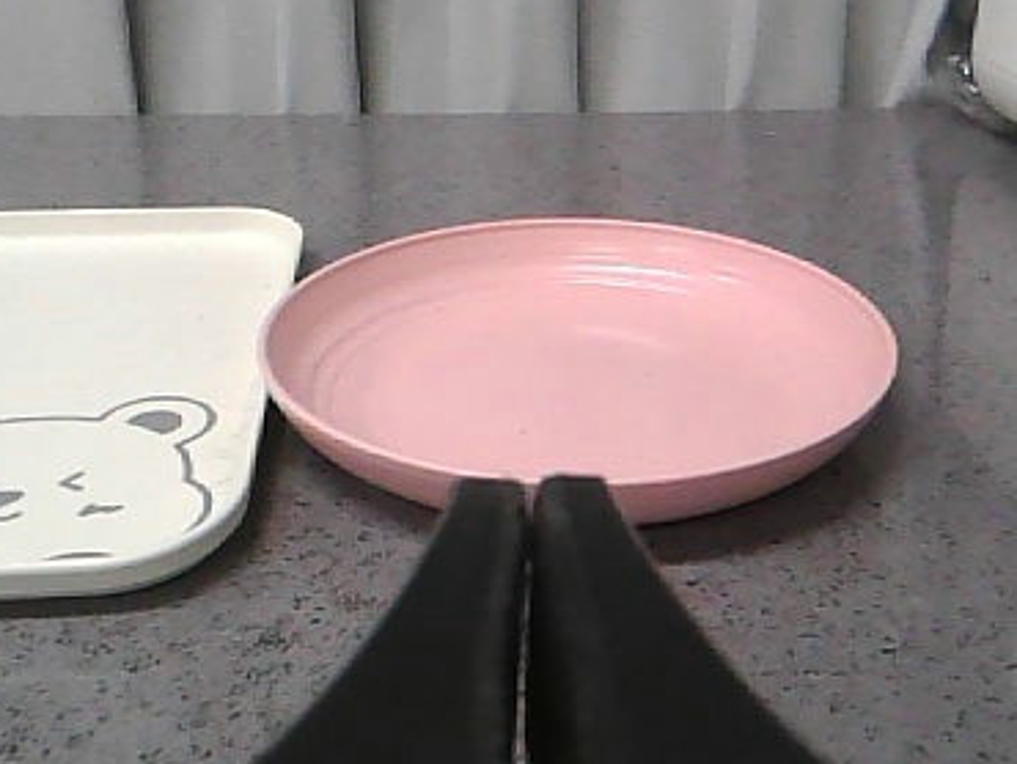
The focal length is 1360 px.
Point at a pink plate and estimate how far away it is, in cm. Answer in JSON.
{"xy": [575, 353], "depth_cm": 46.4}
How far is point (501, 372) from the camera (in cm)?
45.0
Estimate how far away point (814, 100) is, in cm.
81.0
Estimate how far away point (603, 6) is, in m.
0.80
